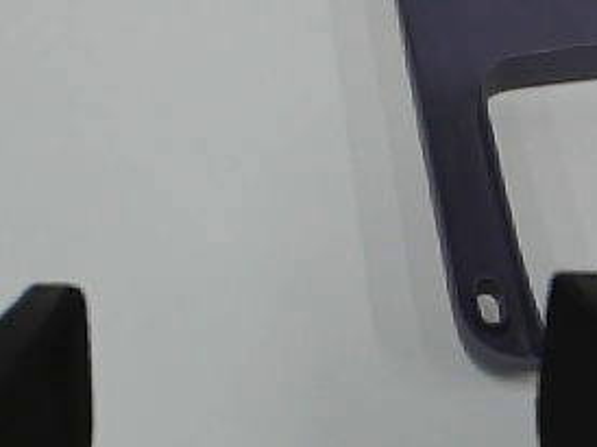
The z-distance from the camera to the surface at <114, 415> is 15.4 inches.
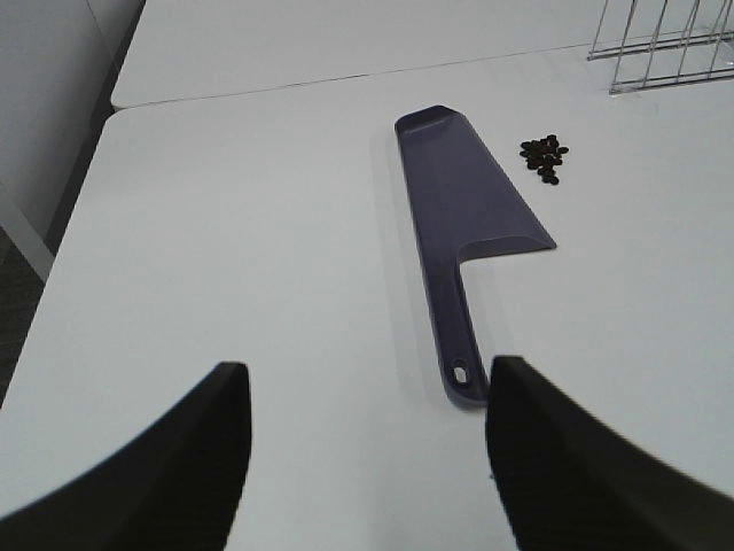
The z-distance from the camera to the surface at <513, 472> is 4.2 inches.
